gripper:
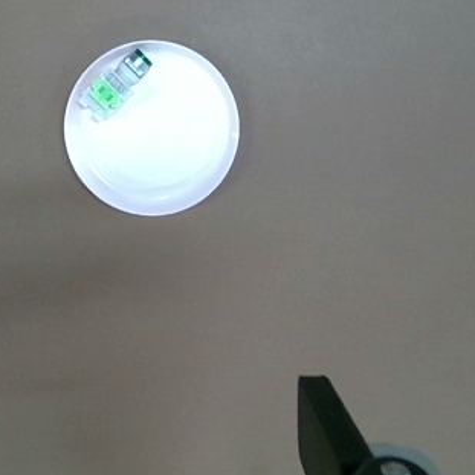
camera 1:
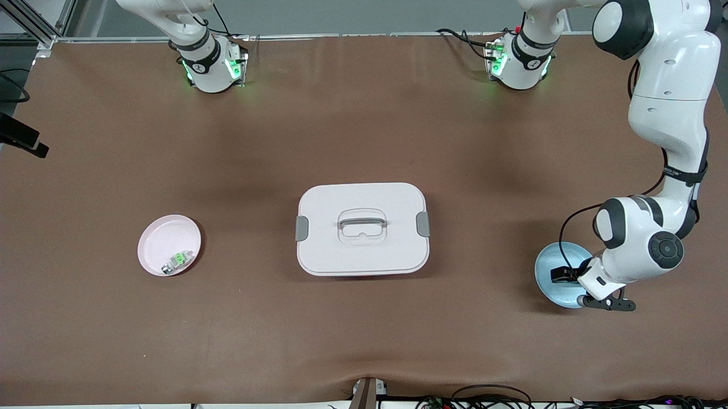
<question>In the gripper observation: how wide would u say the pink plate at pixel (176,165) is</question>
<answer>Probably around 7.3 inches.</answer>
